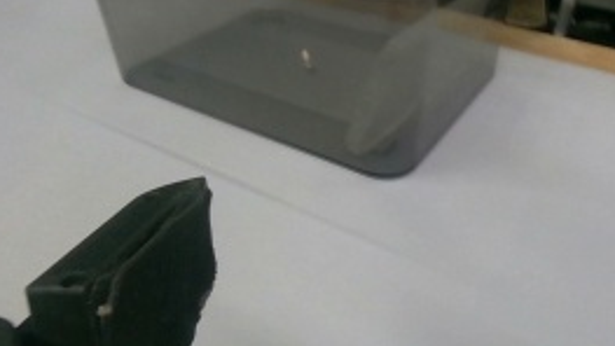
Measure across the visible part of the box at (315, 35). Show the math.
Real size ≈ 23.5 cm
Endpoints: (106, 26), (484, 44)
Apparent size = √((484 - 106)² + (44 - 26)²) = 378 px
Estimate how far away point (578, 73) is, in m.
0.378
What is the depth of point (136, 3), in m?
0.293
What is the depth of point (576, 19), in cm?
170.1
